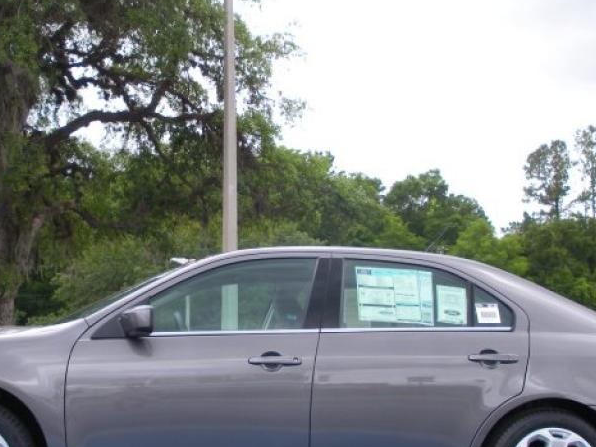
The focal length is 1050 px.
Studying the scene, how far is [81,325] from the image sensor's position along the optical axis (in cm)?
544

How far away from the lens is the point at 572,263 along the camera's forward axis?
7901 centimetres

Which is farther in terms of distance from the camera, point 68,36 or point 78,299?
point 78,299

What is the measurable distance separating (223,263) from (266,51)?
624 inches

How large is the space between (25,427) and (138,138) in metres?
17.6

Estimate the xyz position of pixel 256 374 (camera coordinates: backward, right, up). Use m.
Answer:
(-5.38, -0.21, -0.77)

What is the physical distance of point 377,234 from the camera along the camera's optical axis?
7505 cm

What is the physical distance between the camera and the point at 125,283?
51433 millimetres

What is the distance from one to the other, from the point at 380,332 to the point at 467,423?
63 cm

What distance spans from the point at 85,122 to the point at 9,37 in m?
4.64

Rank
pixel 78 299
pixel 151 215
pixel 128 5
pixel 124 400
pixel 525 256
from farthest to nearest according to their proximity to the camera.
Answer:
pixel 525 256
pixel 78 299
pixel 151 215
pixel 128 5
pixel 124 400

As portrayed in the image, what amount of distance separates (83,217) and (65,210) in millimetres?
443

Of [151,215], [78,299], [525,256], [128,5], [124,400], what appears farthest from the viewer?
[525,256]

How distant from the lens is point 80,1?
18852 millimetres

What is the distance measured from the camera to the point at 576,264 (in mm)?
79154

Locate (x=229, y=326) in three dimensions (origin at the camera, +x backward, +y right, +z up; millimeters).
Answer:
(-5537, -361, -542)

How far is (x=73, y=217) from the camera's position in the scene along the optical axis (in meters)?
24.6

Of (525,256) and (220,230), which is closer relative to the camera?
(220,230)

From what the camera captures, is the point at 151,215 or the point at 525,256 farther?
the point at 525,256

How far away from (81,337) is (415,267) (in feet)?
6.05

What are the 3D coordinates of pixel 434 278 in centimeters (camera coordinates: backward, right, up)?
(-580, 75, -30)

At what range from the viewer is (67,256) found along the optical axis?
25.5m

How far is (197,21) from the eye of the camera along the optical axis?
19.5 m
